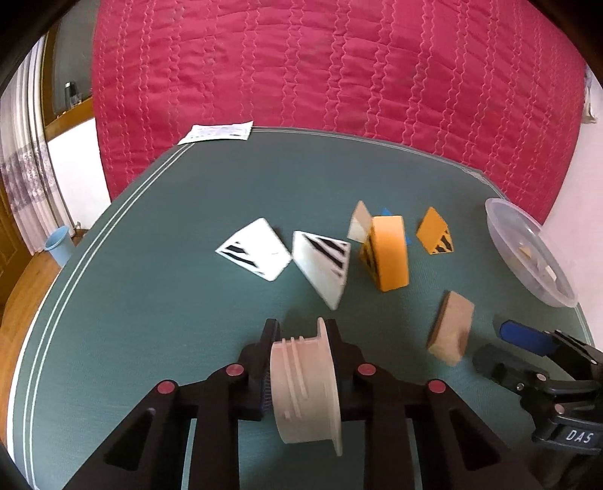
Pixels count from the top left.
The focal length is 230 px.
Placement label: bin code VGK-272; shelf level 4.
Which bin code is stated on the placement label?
VGK-272

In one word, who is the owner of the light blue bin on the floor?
Unknown

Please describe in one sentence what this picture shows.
A dark gripper holds a pale ribbed object above a dark green table on which several white, orange and tan blocks and a translucent bowl are placed, with a quilted red covering behind.

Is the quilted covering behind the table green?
No, it is red.

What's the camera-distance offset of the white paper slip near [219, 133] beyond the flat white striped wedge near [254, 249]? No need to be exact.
around 23 centimeters

